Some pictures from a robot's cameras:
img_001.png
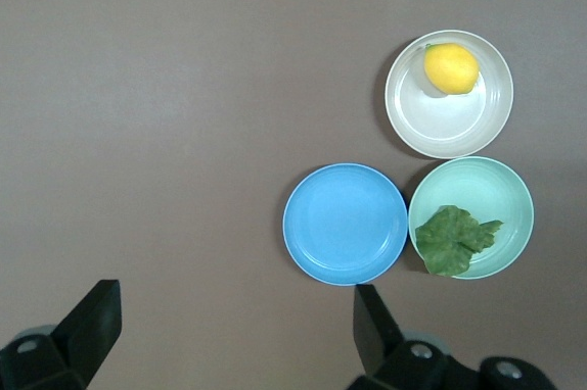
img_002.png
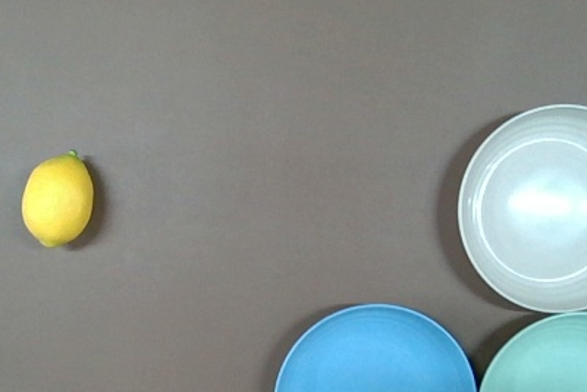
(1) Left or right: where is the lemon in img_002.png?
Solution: left
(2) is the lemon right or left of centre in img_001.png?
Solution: right
